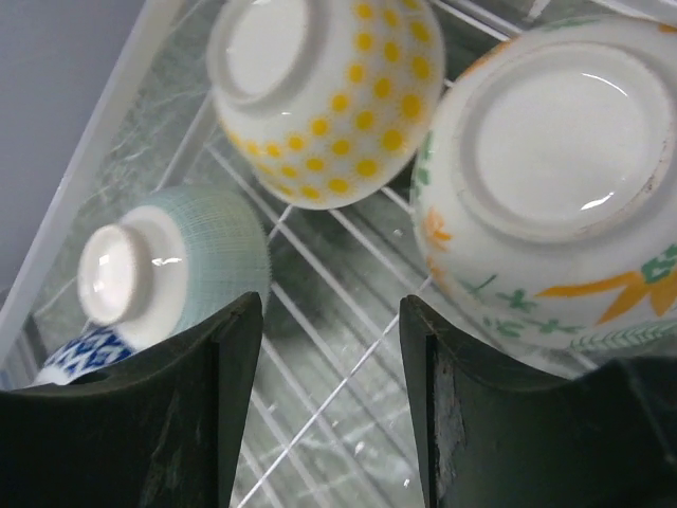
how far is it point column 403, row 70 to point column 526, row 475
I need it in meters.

0.154 m

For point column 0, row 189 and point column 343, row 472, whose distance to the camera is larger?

Point column 0, row 189

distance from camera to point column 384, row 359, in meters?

0.236 m

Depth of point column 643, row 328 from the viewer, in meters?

0.123 m

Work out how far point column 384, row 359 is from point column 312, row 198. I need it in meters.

0.101 m

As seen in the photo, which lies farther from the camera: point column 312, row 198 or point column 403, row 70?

Point column 312, row 198

